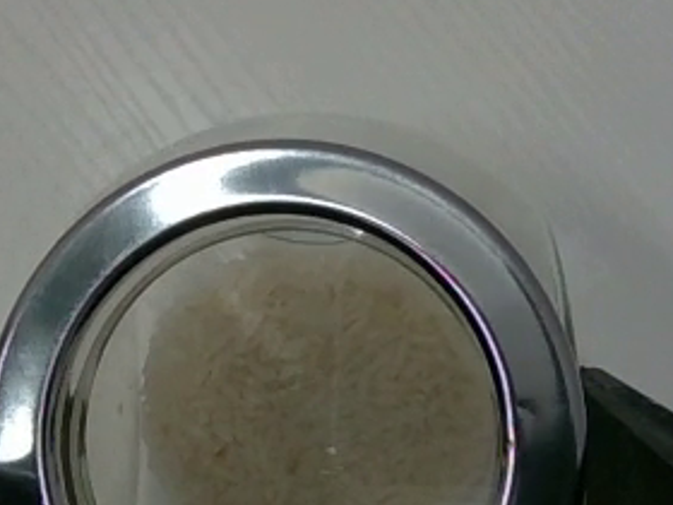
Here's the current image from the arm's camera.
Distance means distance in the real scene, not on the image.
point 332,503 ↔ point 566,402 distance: 0.03 m.
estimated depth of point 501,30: 0.22 m.
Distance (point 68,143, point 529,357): 0.14 m.
